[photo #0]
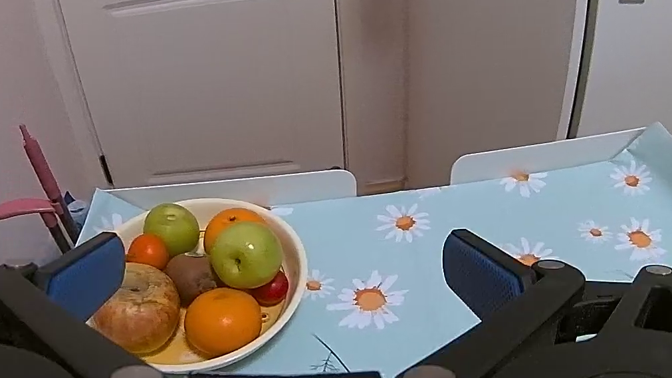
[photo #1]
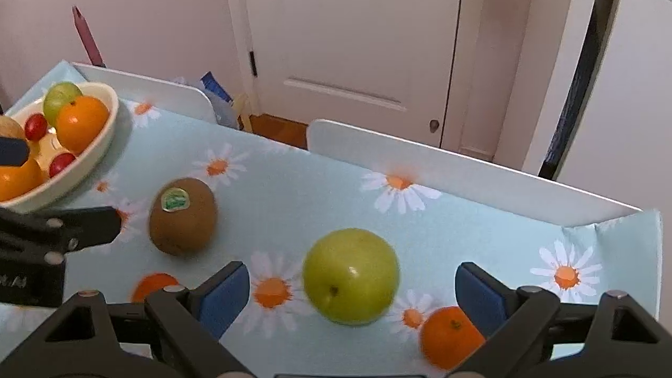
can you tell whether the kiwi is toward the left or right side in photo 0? left
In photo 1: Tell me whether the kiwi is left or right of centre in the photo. left
